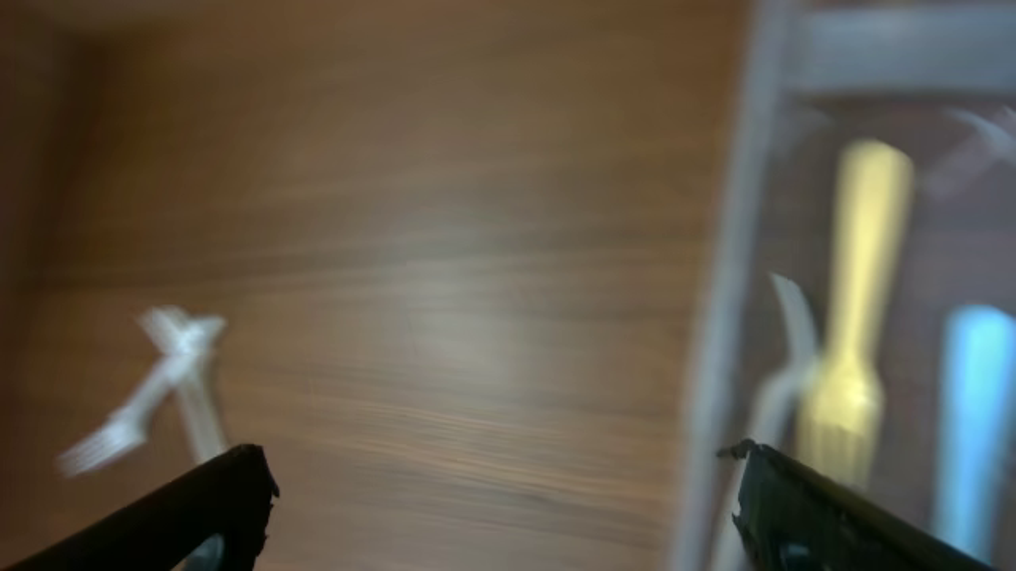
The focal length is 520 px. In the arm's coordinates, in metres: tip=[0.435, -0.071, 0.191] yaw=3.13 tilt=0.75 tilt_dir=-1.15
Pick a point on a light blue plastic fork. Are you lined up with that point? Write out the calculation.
Light blue plastic fork: pixel (978, 362)
Going straight down, the gripper lands at: (639, 421)
Error right in the picture ≈ 0.149 m
Error up in the picture ≈ 0.029 m
Picture right, in the arm's axes = (cos(yaw), sin(yaw)) = (cos(3.13), sin(3.13)) = (-1.000, 0.012)
Picture up, in the arm's axes = (-sin(yaw), cos(yaw)) = (-0.012, -1.000)
Move = error right * picture right + error up * picture up = 0.149 * (-1.000, 0.012) + 0.029 * (-0.012, -1.000) = (-0.149, -0.027) m
Goal = tip + move = (0.435, -0.071) + (-0.149, -0.027) = (0.286, -0.098) m
Distance to move = sqrt((-0.149)^2 + (-0.027)^2) = 0.151 m
Lined up (within 0.02 m)? 0.151 >= 0.02, so no
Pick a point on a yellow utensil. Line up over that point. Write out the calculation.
Yellow utensil: pixel (842, 405)
Going straight down, the gripper lands at: (639, 421)
Error right in the picture ≈ 0.095 m
Error up in the picture ≈ 0.010 m
Picture right, in the arm's axes = (cos(yaw), sin(yaw)) = (cos(3.13), sin(3.13)) = (-1.000, 0.012)
Picture up, in the arm's axes = (-sin(yaw), cos(yaw)) = (-0.012, -1.000)
Move = error right * picture right + error up * picture up = 0.095 * (-1.000, 0.012) + 0.010 * (-0.012, -1.000) = (-0.095, -0.009) m
Goal = tip + move = (0.435, -0.071) + (-0.095, -0.009) = (0.340, -0.080) m
Distance to move = sqrt((-0.095)^2 + (-0.009)^2) = 0.095 m
Lined up before the move (within 0.02 m)? 0.095 >= 0.02, so no
